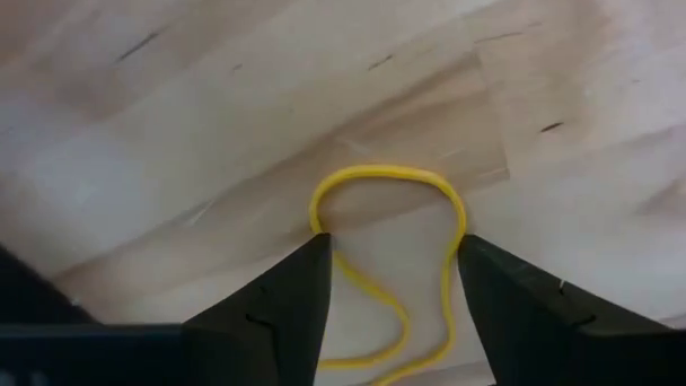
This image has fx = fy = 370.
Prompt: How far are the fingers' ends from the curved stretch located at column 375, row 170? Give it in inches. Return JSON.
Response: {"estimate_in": 1.0}

